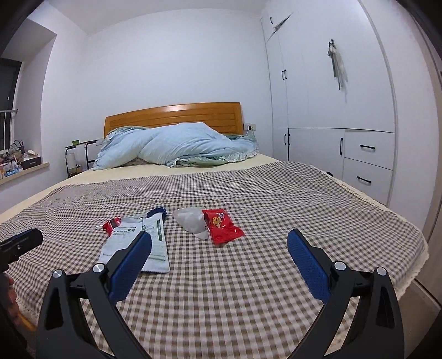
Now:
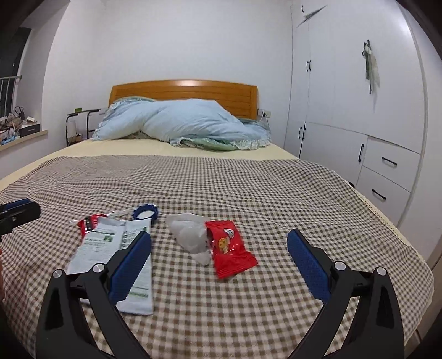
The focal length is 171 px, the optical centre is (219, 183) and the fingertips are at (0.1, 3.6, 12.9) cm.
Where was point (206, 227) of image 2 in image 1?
[203, 213]
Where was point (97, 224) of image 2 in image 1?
[120, 223]
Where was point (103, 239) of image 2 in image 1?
[127, 230]
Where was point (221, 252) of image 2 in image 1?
[215, 227]
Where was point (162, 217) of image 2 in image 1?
[170, 215]
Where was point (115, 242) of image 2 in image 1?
[137, 231]
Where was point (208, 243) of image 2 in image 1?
[206, 224]
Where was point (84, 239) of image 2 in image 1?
[112, 232]
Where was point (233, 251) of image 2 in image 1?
[225, 227]
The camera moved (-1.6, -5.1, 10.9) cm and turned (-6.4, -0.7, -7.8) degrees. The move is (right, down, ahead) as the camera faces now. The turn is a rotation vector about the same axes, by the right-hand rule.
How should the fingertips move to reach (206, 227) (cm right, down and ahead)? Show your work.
Same point in image 1: (203, 213)
Lens distortion: small
Without the rotation = (203, 213) rotated by (6.4, 0.7, 7.8) degrees = (203, 191)
Parallax in y = 191 − 227 = -36 px
Pixels from centre = 191 − 183 = 8 px
Depth = (focal length × move down − pixels from centre × move ahead) / parallax = (171 × (-5.1) − 8 × 10.9) / (-36) = (-872.1 − 87.2) / (-36) = -959.3 / (-36) = 26.6 cm
Right of the camera ≈ -2.1 cm
Down from the camera ≈ 7.1 cm
From the fingertips = (right, down, depth) − fingertips = (-2.1, 7.1, 26.6) − (0.1, 3.6, 12.9) = (-2.2, 3.5, 13.7) cm
Would the fingertips close on that exact spot? no
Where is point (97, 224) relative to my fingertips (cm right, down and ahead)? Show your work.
Same point in image 1: (120, 223)
Lens distortion: too large to triangulate
Depth ≈ 24.0 cm
Right of the camera ≈ -21.7 cm
Down from the camera ≈ 7.4 cm
From the fingertips = (right, down, depth) − fingertips = (-21.7, 7.4, 24.0) − (0.1, 3.6, 12.9) = (-21.8, 3.8, 11.1) cm
Would the fingertips close on that exact spot? no
